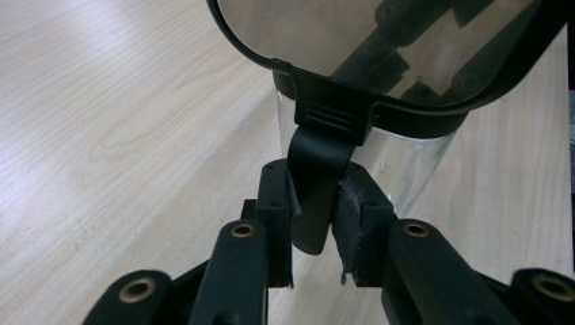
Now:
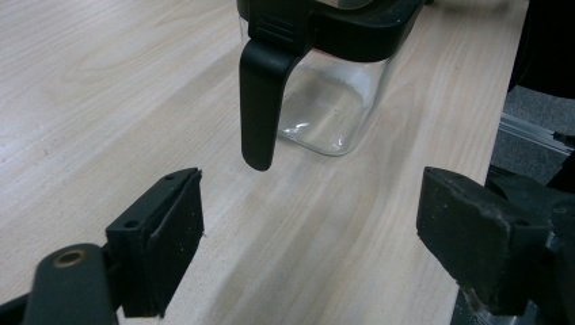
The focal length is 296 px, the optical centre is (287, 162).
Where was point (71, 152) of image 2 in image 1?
[102, 244]
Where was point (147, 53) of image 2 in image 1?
[171, 120]
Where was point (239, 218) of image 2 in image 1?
[292, 314]
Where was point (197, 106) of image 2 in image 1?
[229, 176]
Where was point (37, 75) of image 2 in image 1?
[64, 156]
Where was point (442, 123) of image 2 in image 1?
[503, 170]
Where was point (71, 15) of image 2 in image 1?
[94, 87]
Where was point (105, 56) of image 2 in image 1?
[129, 128]
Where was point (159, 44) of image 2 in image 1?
[182, 108]
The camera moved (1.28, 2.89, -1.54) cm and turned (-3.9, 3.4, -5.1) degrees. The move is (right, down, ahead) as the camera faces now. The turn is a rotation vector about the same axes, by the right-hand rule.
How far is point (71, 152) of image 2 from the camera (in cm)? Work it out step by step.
Same point in image 1: (102, 244)
Lens distortion: small
With the camera's turn undone = (102, 244) rotated by (3.9, -3.4, 5.1) degrees = (74, 208)
Shift in y = 208 - 152 = 56 px
Pixels from centre = 208 - 162 = 46 px
Depth = (focal length * move down - pixels from centre * move ahead) / shift = (296 * 2.89 - 46 * (-1.54)) / 56 = (855.44 - (-70.84)) / 56 = 926.28 / 56 = 16.5 cm
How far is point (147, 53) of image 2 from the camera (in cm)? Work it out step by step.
Same point in image 1: (171, 120)
Lens distortion: small
With the camera's turn undone = (171, 120) rotated by (3.9, -3.4, 5.1) degrees = (154, 86)
Shift in y = 86 - 53 = 33 px
Pixels from centre = 86 - 162 = -76 px
Depth = (focal length * move down - pixels from centre * move ahead) / shift = (296 * 2.89 - (-76) * (-1.54)) / 33 = (855.44 - 117.04) / 33 = 738.4 / 33 = 22.4 cm
